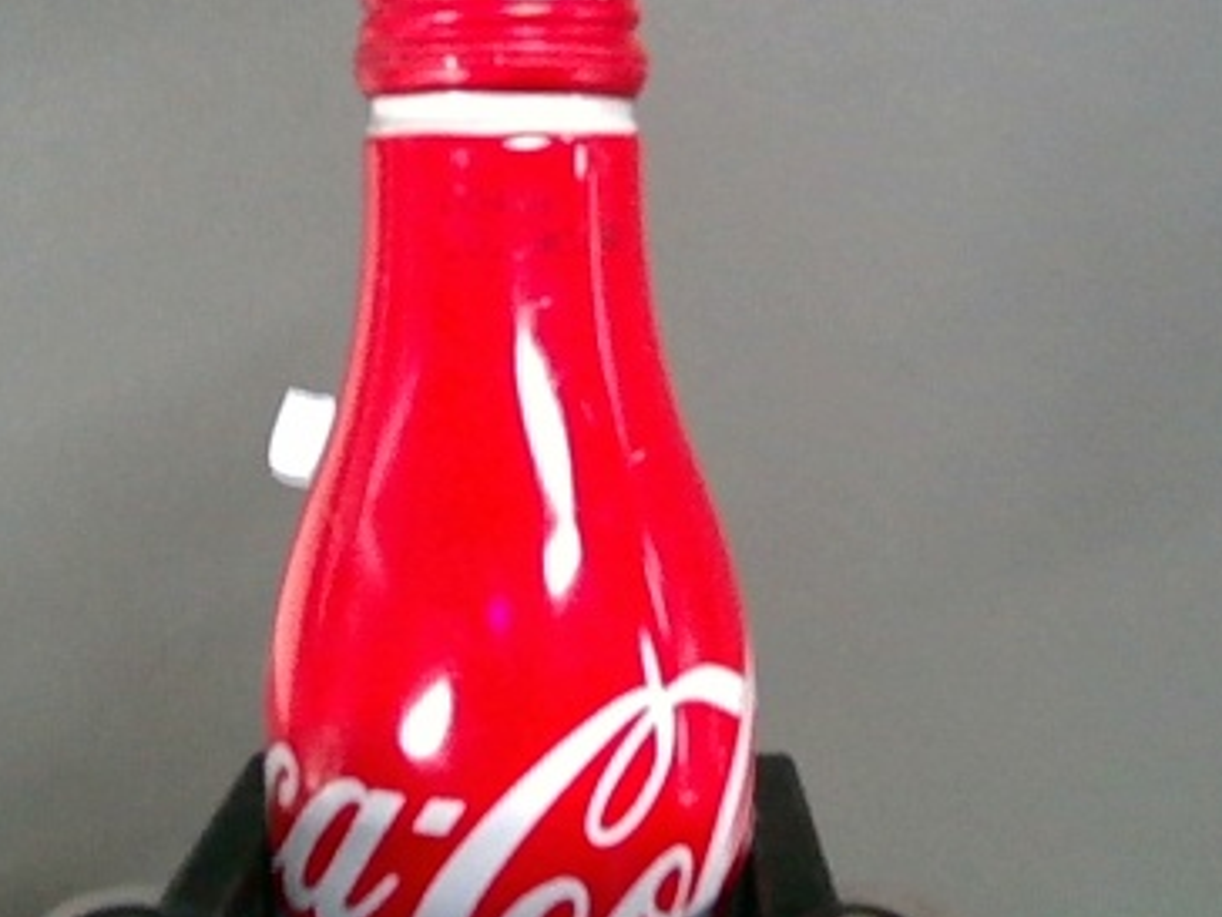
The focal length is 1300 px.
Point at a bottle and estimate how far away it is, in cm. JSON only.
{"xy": [508, 693], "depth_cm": 11.1}
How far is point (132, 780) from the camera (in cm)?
48.1
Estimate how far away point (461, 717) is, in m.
0.111
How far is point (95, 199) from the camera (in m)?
0.432
